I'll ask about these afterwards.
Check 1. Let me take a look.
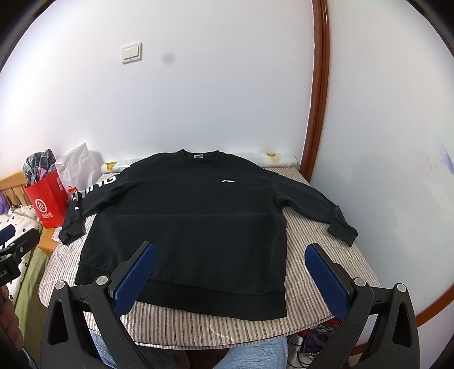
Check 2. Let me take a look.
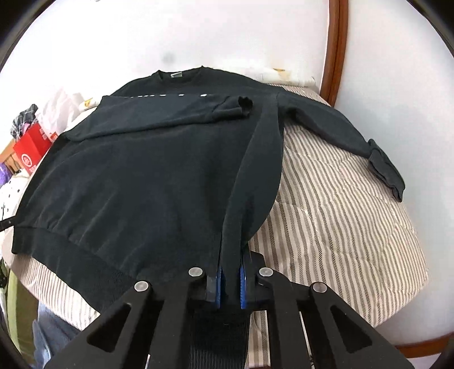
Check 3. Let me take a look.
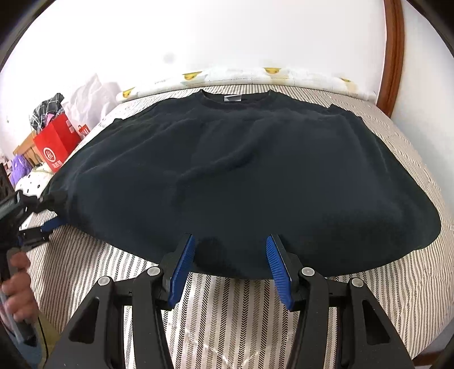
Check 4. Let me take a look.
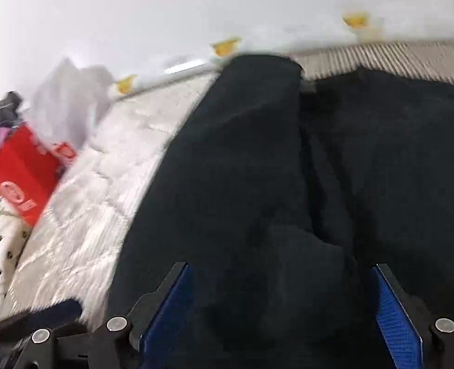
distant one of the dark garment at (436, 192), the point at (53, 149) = The point at (53, 149).
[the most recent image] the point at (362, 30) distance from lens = 16.1 inches.
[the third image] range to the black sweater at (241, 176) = 7.0 inches.
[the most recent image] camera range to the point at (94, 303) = 10.3 inches.
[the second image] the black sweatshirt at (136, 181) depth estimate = 8.7 inches.
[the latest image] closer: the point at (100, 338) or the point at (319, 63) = The point at (100, 338).
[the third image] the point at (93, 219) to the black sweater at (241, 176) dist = 6.7 inches.
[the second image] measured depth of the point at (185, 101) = 13.1 inches.
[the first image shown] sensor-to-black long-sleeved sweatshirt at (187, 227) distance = 17.0 inches.
